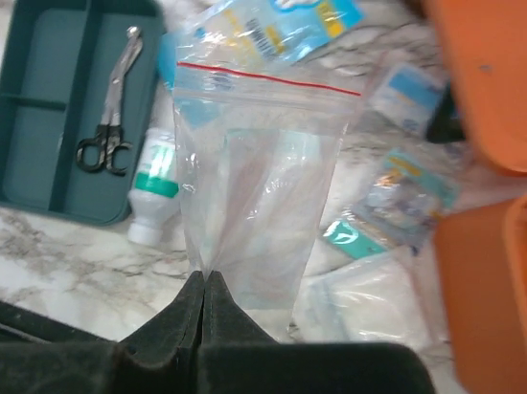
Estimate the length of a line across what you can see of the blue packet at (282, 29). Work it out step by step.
True span ≈ 18.0 cm
Edges: (160, 51), (362, 16)
Span in pixels = √((362 - 160)² + (51 - 16)²) = 205 px
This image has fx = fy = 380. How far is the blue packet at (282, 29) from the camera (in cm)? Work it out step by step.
Depth = focal length · true span / span in pixels = 380 · 18.0 / 205 = 33.4 cm
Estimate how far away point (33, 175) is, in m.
0.380
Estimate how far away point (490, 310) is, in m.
0.223
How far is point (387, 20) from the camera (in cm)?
32.7
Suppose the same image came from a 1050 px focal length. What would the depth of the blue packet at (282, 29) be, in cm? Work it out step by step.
Depth = focal length · true span / span in pixels = 1050 · 18.0 / 205 = 92.2 cm
